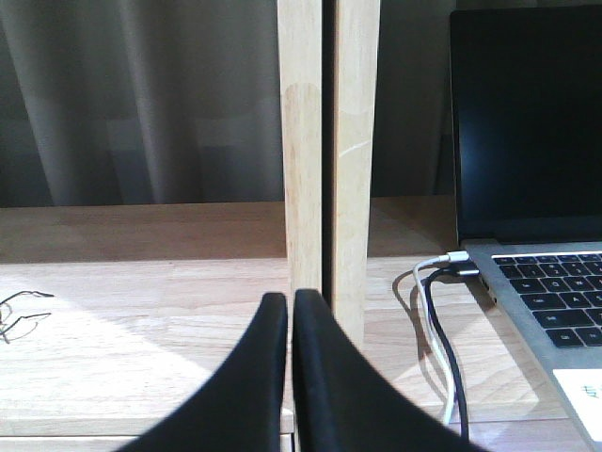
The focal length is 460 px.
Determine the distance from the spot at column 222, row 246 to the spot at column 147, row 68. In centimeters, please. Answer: I get 25.3cm.
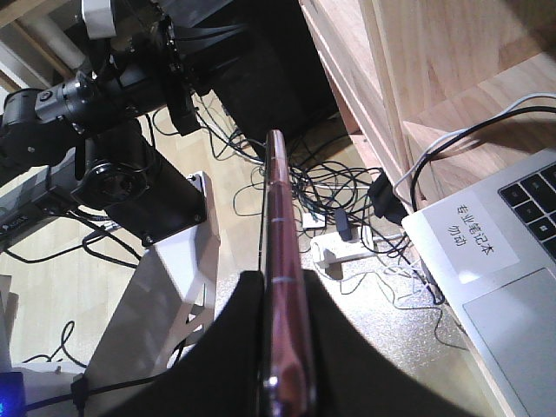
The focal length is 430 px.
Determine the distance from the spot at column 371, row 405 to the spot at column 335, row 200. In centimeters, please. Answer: I get 135.1cm.
